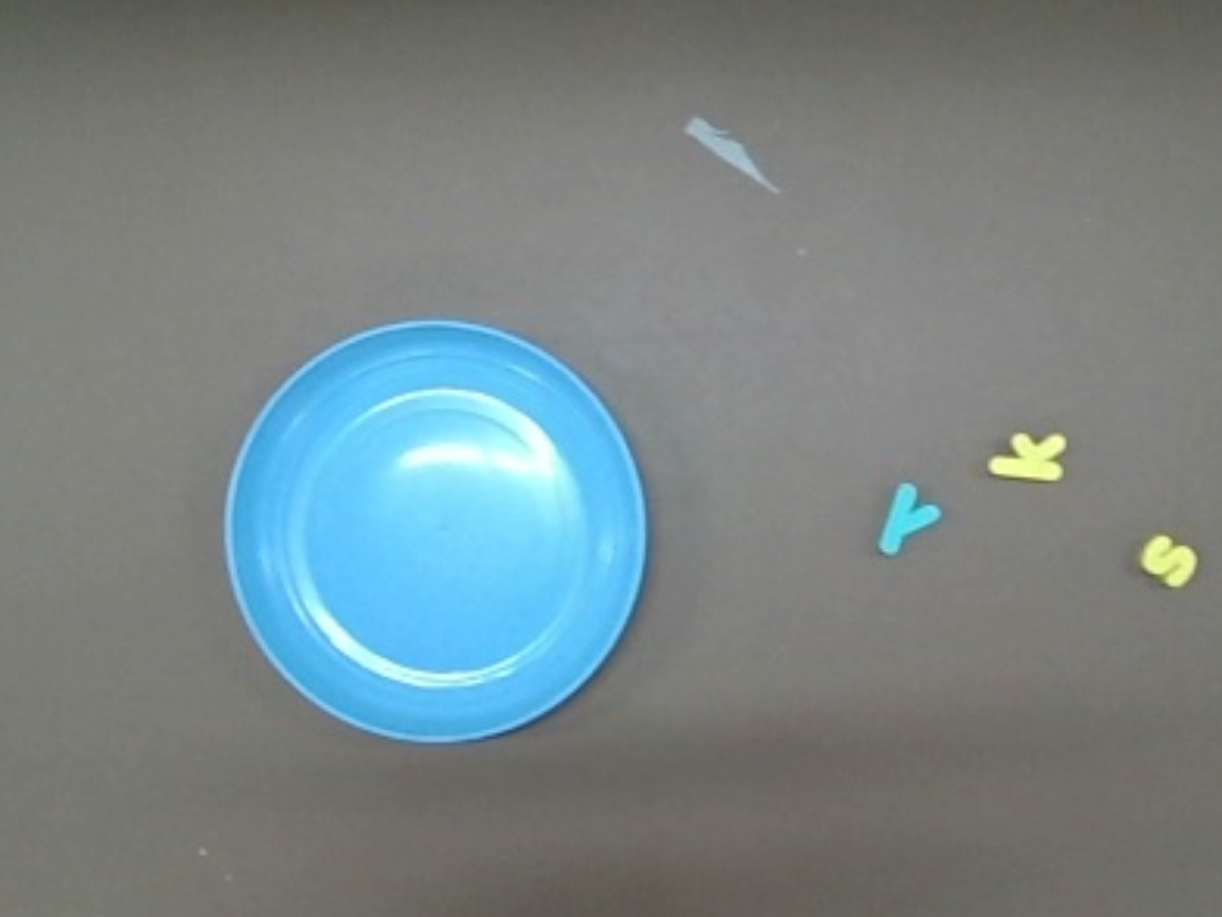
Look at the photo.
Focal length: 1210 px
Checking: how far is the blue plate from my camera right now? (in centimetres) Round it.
58 centimetres
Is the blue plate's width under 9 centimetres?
no
